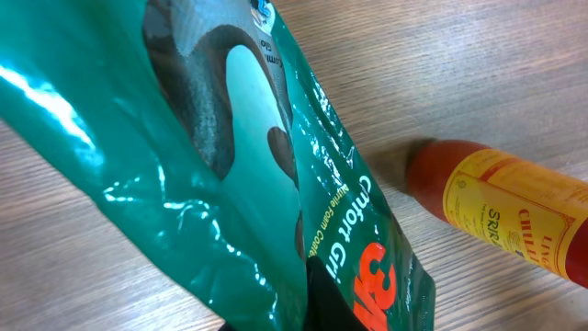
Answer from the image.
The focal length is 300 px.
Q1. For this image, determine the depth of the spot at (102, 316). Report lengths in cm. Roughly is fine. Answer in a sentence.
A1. From the lens, the spot at (102, 316) is about 22 centimetres away.

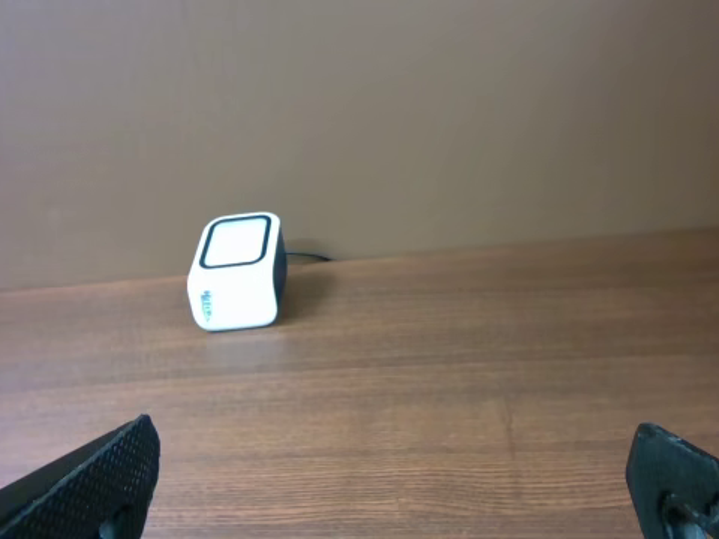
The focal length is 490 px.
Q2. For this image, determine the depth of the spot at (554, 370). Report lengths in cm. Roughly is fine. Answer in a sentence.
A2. From the lens, the spot at (554, 370) is about 39 centimetres away.

